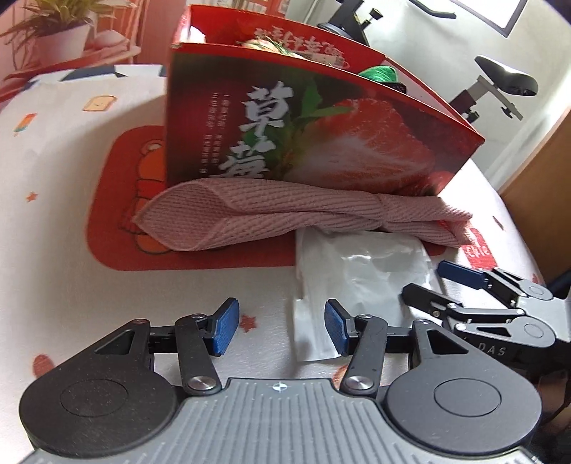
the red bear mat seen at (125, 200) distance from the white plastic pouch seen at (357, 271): 18.1 cm
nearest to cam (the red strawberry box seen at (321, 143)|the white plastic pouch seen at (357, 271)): the red strawberry box
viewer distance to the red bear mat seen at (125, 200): 17.2 cm
